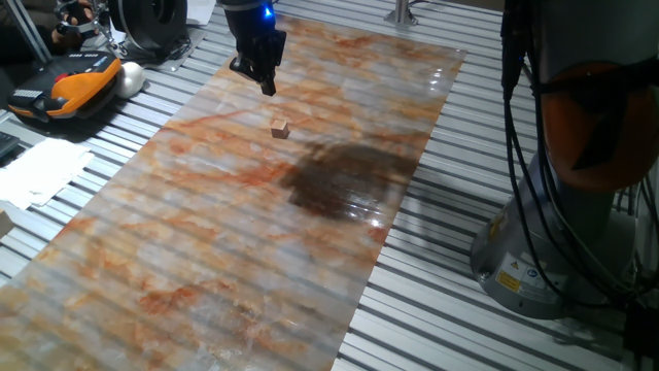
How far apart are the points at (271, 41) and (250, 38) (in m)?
0.044
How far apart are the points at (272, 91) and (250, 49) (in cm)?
10.8
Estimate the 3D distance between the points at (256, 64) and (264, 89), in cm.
4.9
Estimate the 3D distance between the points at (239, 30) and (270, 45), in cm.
6.7
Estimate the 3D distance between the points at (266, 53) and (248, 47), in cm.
4.7
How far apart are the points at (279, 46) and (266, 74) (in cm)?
5.5
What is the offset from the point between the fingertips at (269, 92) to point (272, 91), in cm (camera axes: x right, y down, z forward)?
0.6, -0.2, -0.1
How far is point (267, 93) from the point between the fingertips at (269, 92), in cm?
1.7
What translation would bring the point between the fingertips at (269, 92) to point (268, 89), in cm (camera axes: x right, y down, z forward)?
0.1, -0.1, -2.0
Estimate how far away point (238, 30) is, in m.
0.720
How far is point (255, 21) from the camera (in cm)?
70.7
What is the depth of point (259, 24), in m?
0.713
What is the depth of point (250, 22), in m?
0.707
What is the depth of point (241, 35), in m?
0.724
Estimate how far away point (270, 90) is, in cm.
82.4
